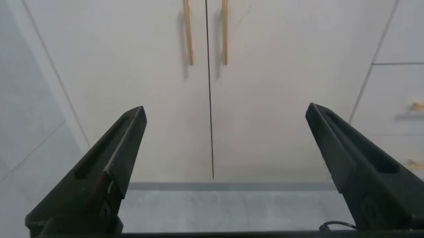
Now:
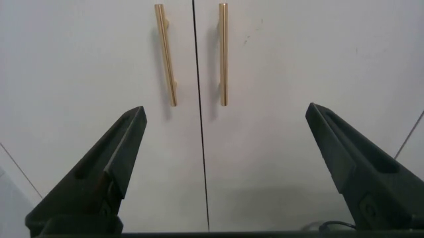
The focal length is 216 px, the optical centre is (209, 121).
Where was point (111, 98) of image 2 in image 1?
[150, 60]
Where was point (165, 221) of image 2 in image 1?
[180, 166]
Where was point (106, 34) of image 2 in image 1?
[152, 16]
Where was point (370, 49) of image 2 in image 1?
[320, 28]
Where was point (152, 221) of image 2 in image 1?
[170, 166]
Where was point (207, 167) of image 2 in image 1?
[212, 117]
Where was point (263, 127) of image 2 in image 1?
[251, 85]
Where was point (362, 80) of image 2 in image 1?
[317, 50]
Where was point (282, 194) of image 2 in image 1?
[269, 143]
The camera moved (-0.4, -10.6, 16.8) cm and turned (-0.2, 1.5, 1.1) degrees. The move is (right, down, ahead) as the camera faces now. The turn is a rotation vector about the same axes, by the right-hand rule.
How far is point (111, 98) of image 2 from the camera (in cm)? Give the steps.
Same point in image 1: (150, 60)
Lens distortion: small
Without the rotation = (150, 60) rotated by (0.2, -1.5, -1.1) degrees = (143, 60)
Disparity in y = 60 - 98 = -38 px
Pixels from centre = 60 - 121 = -61 px
Depth = (focal length * move down - pixels from centre * move ahead) / disparity = (216 * (-10.6) - (-61) * 16.8) / (-38) = (-2289.6 - (-1024.8)) / (-38) = -1264.8 / (-38) = 33.3 cm
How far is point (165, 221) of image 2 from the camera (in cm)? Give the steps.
Same point in image 1: (180, 166)
Lens distortion: small
Without the rotation = (180, 166) rotated by (0.2, -1.5, -1.1) degrees = (175, 166)
Disparity in y = 166 - 221 = -55 px
Pixels from centre = 166 - 121 = 45 px
Depth = (focal length * move down - pixels from centre * move ahead) / disparity = (216 * (-10.6) - 45 * 16.8) / (-55) = (-2289.6 - 756) / (-55) = -3045.6 / (-55) = 55.4 cm
